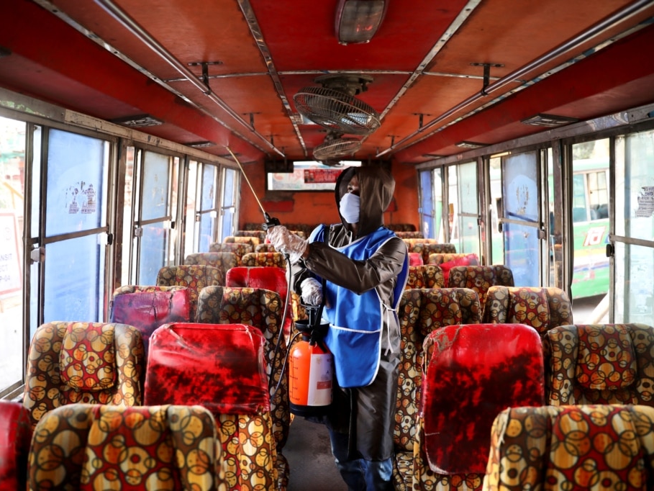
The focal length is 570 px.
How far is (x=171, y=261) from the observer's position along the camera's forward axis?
7385mm

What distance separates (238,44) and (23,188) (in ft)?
5.52

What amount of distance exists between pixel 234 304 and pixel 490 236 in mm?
5309

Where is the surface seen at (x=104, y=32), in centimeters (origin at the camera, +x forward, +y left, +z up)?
(283, 109, 104)

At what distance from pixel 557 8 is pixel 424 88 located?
1904 mm

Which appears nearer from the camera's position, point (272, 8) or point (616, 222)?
point (272, 8)

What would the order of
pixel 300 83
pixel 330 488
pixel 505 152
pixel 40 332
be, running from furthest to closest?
pixel 505 152, pixel 300 83, pixel 330 488, pixel 40 332

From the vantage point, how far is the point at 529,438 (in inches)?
48.0

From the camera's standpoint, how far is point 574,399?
236cm

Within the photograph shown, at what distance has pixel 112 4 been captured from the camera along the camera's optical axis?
2346 mm

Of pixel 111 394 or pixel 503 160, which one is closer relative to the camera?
pixel 111 394

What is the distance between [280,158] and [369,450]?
409 inches

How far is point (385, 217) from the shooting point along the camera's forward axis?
40.6 feet

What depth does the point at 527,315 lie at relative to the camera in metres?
3.40

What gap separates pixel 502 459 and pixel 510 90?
3.53 metres

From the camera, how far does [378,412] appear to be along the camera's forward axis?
250 cm

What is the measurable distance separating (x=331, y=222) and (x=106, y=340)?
10505 millimetres

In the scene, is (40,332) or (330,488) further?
(330,488)

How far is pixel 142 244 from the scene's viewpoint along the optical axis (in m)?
6.12

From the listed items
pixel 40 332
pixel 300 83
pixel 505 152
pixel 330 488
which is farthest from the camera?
pixel 505 152

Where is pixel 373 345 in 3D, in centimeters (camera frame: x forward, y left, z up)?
(248, -20, -43)

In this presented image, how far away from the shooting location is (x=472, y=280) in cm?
468

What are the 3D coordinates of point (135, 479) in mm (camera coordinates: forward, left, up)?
(1233, 410, -501)
